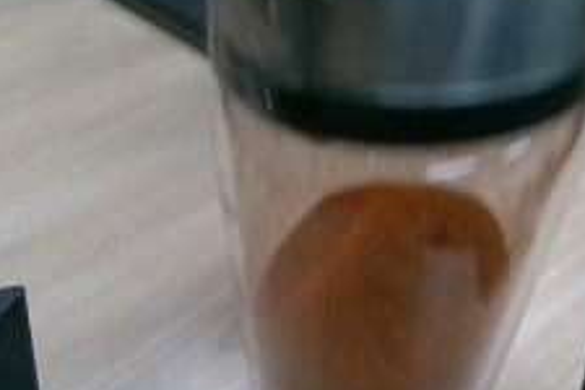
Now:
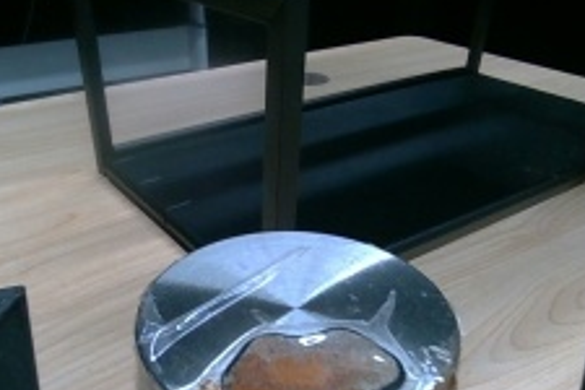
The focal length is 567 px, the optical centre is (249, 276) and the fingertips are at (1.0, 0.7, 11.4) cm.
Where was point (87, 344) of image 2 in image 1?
[118, 154]
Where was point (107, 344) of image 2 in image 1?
[141, 152]
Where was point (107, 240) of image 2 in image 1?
[123, 57]
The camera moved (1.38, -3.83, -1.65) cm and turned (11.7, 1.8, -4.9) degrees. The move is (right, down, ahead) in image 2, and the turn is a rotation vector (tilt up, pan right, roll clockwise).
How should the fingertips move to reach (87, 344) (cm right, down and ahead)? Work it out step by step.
Match in image 1: (118, 154)
Lens distortion: small
With the camera's turn undone = (118, 154) rotated by (-11.7, -1.8, 4.9) degrees = (108, 260)
Shift in y = 260 - 344 = -84 px
Pixels from centre = 260 - 276 = -16 px
Depth = (focal length × move down - pixels from centre × move ahead) / shift = (567 × (-3.83) - (-16) × (-1.65)) / (-84) = (-2171.61 - 26.4) / (-84) = -2198.01 / (-84) = 26.2 cm
Right of the camera = (x - centre x) × depth / focal length = (87 - 249) × 26.2 / 567 = -7.5 cm
Down from the camera = (y - centre y) × depth / focal length = (344 - 276) × 26.2 / 567 = 3.1 cm
From the fingertips = (right, down, depth) - fingertips = (-7.5, 3.1, 26.2) - (1.0, 0.7, 11.4) = (-8.5, 2.4, 14.8) cm
Between the fingers? no
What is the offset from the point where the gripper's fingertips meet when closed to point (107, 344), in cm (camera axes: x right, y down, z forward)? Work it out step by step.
Match in image 1: (141, 152)
Lens distortion: small
With the camera's turn undone = (141, 152) rotated by (-11.7, -1.8, 4.9) degrees = (131, 260)
Shift in y = 260 - 344 = -84 px
Pixels from centre = 260 - 276 = -16 px
Depth = (focal length × move down - pixels from centre × move ahead) / shift = (567 × (-3.83) - (-16) × (-1.65)) / (-84) = (-2171.61 - 26.4) / (-84) = -2198.01 / (-84) = 26.2 cm
Right of the camera = (x - centre x) × depth / focal length = (107 - 249) × 26.2 / 567 = -6.6 cm
Down from the camera = (y - centre y) × depth / focal length = (344 - 276) × 26.2 / 567 = 3.1 cm
From the fingertips = (right, down, depth) - fingertips = (-6.6, 3.1, 26.2) - (1.0, 0.7, 11.4) = (-7.6, 2.4, 14.8) cm
Between the fingers? no
